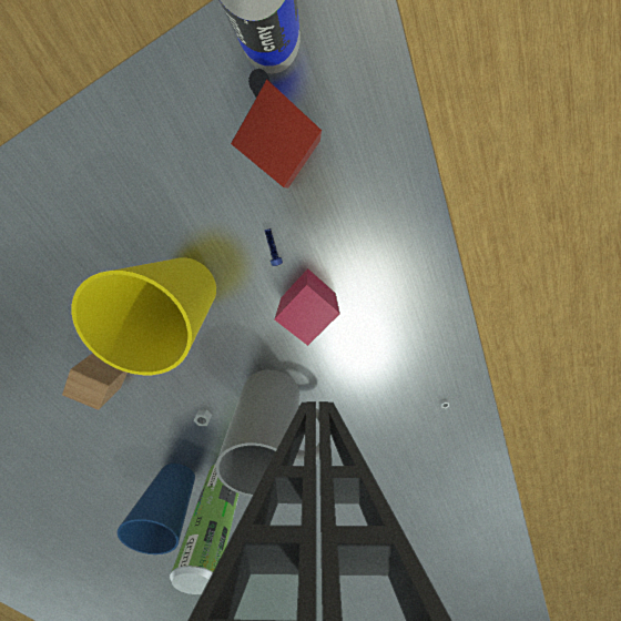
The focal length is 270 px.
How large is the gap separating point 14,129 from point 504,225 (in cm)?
193.8

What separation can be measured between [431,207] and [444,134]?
995 millimetres

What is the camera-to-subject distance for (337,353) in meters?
0.338

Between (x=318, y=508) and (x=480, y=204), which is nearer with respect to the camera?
(x=318, y=508)

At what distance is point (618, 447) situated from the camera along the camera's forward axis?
163.9 cm

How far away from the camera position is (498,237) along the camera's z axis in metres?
1.156

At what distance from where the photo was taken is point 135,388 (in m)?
0.363

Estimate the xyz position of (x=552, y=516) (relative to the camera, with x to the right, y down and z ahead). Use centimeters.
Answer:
(169.9, 144.3, 191.0)

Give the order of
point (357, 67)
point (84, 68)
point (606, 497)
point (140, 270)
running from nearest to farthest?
point (140, 270) < point (357, 67) < point (84, 68) < point (606, 497)

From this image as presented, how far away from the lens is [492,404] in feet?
1.208

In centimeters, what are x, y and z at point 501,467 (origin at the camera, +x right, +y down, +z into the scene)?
(29.3, 24.1, 41.7)

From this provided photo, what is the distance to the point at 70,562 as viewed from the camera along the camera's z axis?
53.6cm

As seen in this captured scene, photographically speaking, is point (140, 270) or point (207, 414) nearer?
point (140, 270)

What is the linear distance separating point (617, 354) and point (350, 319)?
1.853m

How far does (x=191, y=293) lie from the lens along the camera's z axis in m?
0.229

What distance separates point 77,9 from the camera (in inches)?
34.67

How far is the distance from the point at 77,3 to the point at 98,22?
71 millimetres
